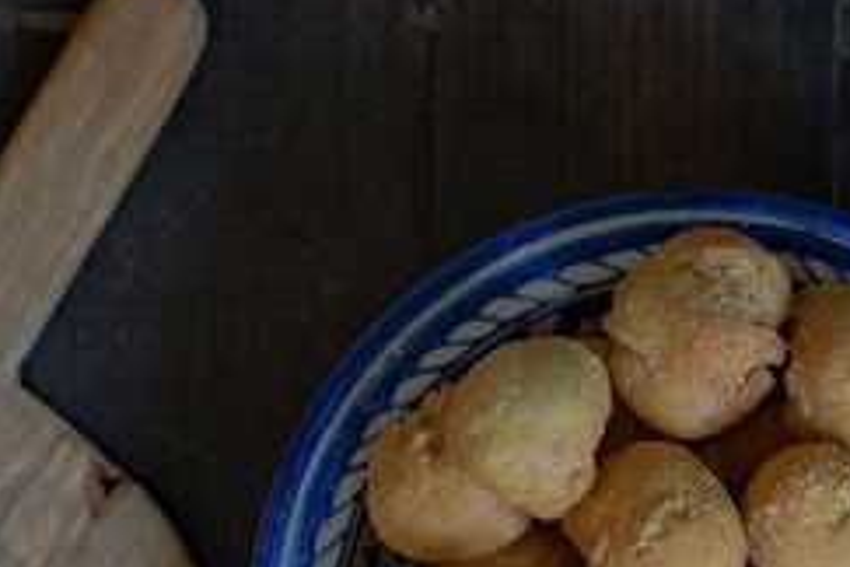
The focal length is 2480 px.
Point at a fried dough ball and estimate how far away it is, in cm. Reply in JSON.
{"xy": [697, 330], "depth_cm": 58.7}
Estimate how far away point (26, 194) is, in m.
0.687
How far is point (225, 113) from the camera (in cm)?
69.4
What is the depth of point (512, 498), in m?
0.597
